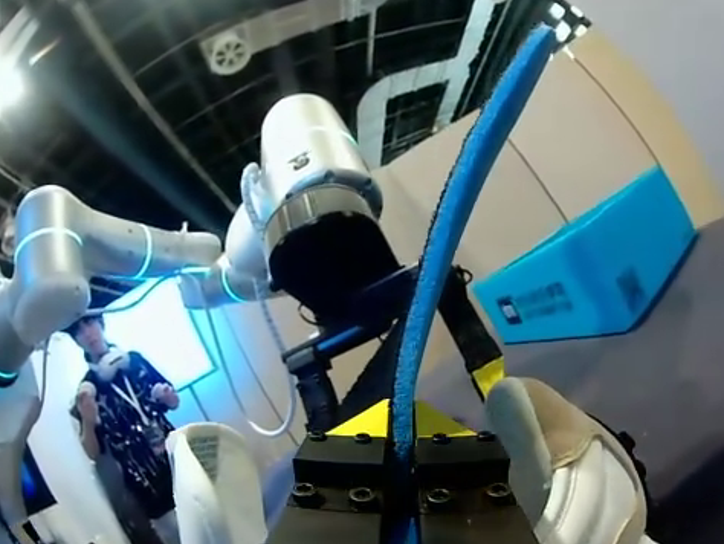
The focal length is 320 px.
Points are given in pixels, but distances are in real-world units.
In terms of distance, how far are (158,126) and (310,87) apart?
8.017 ft

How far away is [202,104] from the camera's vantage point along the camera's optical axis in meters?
3.856

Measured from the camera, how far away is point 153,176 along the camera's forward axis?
4.241 m

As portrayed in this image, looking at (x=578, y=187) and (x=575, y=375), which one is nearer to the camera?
(x=575, y=375)

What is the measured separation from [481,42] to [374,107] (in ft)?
7.590

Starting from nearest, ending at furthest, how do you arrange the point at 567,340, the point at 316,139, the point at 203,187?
1. the point at 316,139
2. the point at 567,340
3. the point at 203,187

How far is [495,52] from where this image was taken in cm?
447.4

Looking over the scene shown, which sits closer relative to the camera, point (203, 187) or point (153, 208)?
point (153, 208)

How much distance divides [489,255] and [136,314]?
2.216m

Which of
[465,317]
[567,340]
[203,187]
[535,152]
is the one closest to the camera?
[465,317]

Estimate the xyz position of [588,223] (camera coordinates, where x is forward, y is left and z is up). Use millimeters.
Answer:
(303, -260, 59)

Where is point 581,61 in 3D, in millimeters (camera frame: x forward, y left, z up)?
(1447, -1412, 1467)

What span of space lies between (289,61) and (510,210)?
391.6 centimetres

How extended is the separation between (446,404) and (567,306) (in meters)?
0.257

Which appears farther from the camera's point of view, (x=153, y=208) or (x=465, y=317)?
(x=153, y=208)

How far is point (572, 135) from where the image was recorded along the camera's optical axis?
5.281 ft

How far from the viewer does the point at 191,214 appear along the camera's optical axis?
522.7cm

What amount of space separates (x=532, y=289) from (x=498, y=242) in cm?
156.3

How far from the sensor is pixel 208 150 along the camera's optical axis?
4692 millimetres

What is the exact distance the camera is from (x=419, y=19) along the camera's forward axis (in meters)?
3.691

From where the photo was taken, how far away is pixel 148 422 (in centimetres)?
107.0

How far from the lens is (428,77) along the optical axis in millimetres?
4870

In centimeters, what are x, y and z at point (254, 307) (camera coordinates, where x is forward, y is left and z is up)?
(193.8, 68.1, -21.9)
